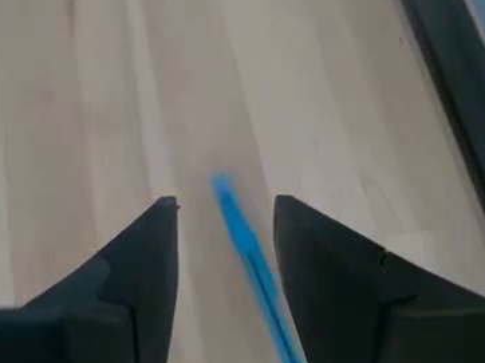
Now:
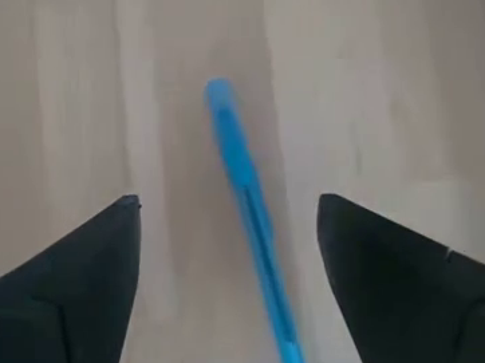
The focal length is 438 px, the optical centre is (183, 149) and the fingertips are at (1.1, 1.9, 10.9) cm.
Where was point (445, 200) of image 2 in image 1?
[420, 249]
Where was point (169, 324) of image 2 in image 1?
out of view
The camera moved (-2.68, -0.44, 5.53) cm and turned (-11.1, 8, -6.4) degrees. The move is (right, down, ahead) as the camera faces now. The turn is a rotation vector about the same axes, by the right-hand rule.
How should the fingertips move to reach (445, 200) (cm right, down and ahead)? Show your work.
Same point in image 1: (420, 249)
Lens distortion: small
With the camera's turn undone = (420, 249) rotated by (11.1, -8, 6.4) degrees = (334, 179)
Disparity in x = 334 - 445 = -111 px
Pixels from centre = 334 - 183 = 151 px
Depth = (focal length * move right - pixels from centre * move ahead) / disparity = (438 * (-2.68) - 151 * 5.53) / (-111) = (-1173.84 - 835.03) / (-111) = -2008.87 / (-111) = 18.1 cm
Right of the camera = (x - centre x) * depth / focal length = (445 - 183) * 18.1 / 438 = 10.8 cm
Down from the camera = (y - centre y) * depth / focal length = (200 - 149) * 18.1 / 438 = 2.1 cm
From the fingertips = (right, down, depth) - fingertips = (10.8, 2.1, 18.1) - (1.1, 1.9, 10.9) = (9.7, 0.2, 7.2) cm
Between the fingers? no
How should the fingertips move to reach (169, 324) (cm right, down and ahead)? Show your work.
Same point in image 1: out of view, so can't triangulate
Estimated depth: about 16.8 cm
Right of the camera = (x - centre x) * depth / focal length = (169 - 183) * 16.8 / 438 = -0.5 cm
Down from the camera = (y - centre y) * depth / focal length = (324 - 149) * 16.8 / 438 = 6.7 cm
From the fingertips = (right, down, depth) - fingertips = (-0.5, 6.7, 16.8) - (1.1, 1.9, 10.9) = (-1.6, 4.8, 5.9) cm
Between the fingers? no
